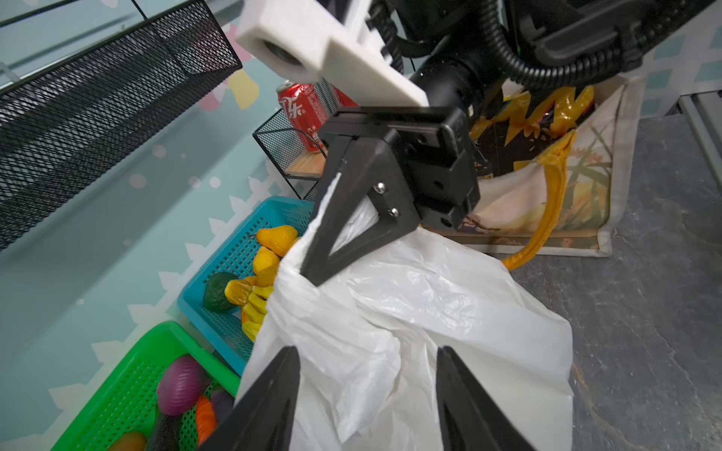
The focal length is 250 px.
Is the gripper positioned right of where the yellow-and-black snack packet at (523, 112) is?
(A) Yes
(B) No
(B) No
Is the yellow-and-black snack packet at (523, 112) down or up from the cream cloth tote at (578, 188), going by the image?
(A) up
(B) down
(A) up
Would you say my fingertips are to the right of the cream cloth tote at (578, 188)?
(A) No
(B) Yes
(A) No
